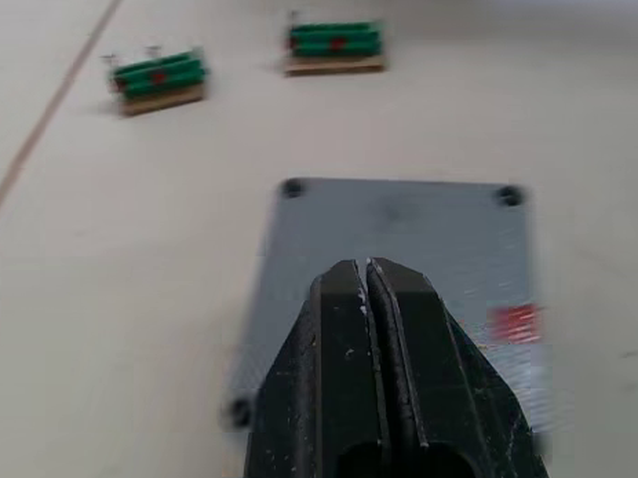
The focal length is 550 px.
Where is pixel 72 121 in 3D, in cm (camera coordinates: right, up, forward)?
(-12.3, 5.8, 26.5)

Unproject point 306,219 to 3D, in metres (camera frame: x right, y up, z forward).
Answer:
(-0.003, 0.005, 0.146)

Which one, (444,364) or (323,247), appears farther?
(323,247)

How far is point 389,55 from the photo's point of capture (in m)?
0.269

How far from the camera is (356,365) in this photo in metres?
0.066

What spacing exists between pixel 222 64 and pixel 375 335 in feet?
0.782

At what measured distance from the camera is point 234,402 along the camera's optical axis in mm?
121

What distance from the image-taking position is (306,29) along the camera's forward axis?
26.3 cm

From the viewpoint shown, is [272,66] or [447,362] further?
[272,66]

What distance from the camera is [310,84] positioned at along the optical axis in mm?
262

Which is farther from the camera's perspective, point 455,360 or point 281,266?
point 281,266

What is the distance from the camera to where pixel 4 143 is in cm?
26.1

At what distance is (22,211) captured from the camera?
0.771ft

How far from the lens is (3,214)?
235mm

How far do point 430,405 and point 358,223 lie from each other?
8.6cm

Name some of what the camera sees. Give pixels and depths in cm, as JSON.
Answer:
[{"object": "lid", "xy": [400, 283], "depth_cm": 7.9}]

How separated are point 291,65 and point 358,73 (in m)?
0.034

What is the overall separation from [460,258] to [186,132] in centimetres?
16.5
